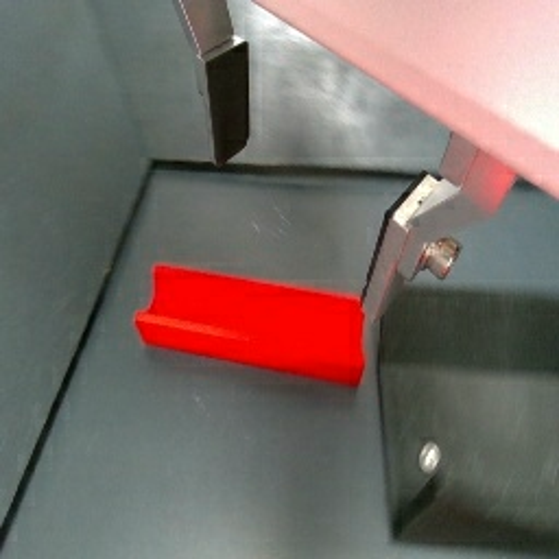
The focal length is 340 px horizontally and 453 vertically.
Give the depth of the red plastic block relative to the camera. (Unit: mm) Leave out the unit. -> 225
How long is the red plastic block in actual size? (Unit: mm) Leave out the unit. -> 148
